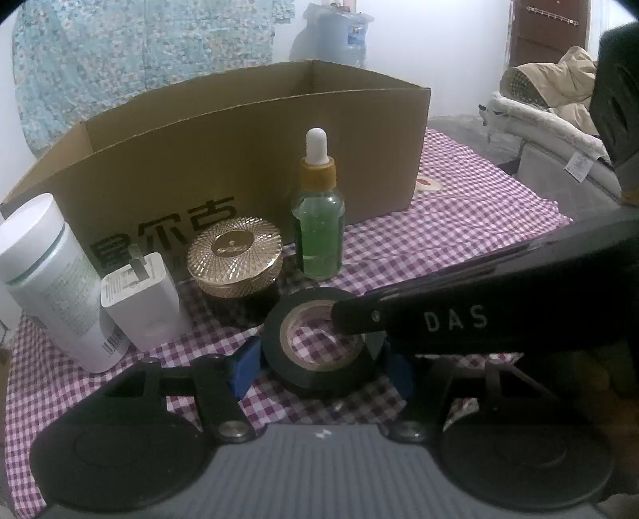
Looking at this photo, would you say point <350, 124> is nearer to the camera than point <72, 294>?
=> no
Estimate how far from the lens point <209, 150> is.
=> 0.161 metres
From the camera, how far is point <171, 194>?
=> 0.168 metres
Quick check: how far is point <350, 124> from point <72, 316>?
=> 0.213 metres
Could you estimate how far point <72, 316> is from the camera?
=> 0.119 metres
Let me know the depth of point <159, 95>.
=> 0.277 metres
